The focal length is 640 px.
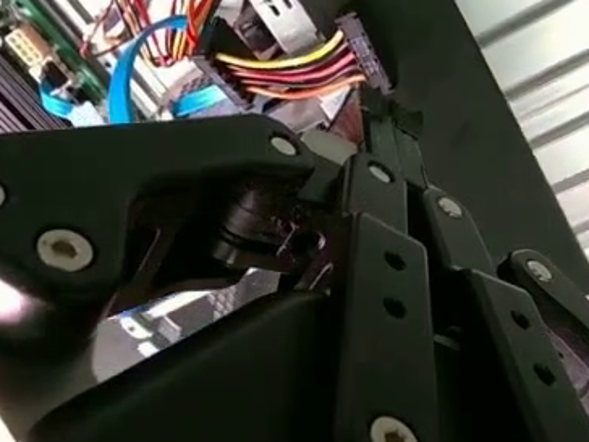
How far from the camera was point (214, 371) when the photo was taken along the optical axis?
0.074 meters

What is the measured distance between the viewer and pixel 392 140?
0.146 metres

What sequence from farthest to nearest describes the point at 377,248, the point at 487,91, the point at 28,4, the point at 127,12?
the point at 28,4
the point at 127,12
the point at 487,91
the point at 377,248

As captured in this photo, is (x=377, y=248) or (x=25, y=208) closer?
(x=25, y=208)

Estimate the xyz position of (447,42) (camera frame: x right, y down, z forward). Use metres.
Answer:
(0.043, -0.050, 0.175)

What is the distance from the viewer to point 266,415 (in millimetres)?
72

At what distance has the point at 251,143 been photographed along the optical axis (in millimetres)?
111

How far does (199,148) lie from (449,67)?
0.103 metres

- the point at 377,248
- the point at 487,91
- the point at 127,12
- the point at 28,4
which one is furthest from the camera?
the point at 28,4

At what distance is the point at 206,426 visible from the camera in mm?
68

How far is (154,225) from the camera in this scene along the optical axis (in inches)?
3.95

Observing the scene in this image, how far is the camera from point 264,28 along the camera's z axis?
0.620 ft

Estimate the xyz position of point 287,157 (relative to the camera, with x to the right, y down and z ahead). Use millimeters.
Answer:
(-1, -11, 113)

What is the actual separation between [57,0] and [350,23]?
235mm

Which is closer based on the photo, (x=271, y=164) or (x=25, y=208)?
(x=25, y=208)

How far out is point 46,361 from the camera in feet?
0.244

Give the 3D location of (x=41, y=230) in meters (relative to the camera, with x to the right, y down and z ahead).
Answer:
(-0.028, 0.001, 0.074)

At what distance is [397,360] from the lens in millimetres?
78

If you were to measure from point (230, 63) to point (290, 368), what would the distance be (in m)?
0.124

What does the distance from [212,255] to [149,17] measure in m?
0.198

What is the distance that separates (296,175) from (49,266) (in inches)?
2.02

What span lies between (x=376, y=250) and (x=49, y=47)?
0.303 metres
